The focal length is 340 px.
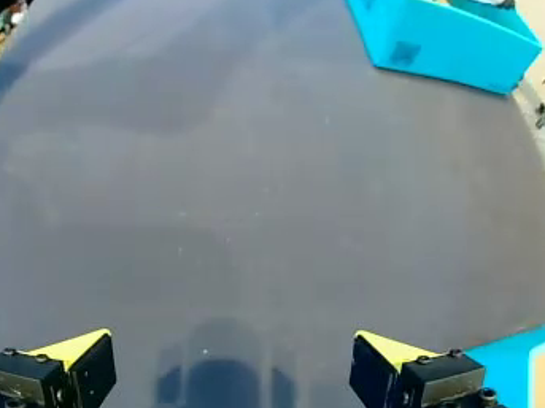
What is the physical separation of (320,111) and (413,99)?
0.16 meters

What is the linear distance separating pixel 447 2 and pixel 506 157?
43.8cm

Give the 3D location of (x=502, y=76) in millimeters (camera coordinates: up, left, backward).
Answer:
(226, -417, -462)

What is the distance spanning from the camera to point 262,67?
1.435ft

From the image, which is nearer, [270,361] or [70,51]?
[270,361]

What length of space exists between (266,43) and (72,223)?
1.192ft

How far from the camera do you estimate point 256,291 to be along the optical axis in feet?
1.04

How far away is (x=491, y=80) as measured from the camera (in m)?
0.47

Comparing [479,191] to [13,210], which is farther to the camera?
[479,191]

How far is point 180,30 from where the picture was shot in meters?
0.46

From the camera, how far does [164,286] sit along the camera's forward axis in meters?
0.31

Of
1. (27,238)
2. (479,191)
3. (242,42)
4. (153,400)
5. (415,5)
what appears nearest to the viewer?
(153,400)

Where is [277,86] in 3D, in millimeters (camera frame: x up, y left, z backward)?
(155, -9, -425)

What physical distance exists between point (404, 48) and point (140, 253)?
0.45 meters

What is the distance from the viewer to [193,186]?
0.35 metres

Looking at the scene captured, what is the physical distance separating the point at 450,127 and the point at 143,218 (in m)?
0.44

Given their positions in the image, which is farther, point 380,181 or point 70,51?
point 70,51

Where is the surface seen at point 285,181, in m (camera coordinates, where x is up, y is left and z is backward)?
(0.024, -0.014, -0.369)

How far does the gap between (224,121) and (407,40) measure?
289 millimetres

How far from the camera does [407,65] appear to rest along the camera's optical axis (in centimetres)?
46.1

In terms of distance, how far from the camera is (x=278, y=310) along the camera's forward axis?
312mm

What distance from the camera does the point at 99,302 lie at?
0.29m

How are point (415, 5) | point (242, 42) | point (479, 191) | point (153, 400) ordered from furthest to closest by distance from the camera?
1. point (242, 42)
2. point (479, 191)
3. point (415, 5)
4. point (153, 400)
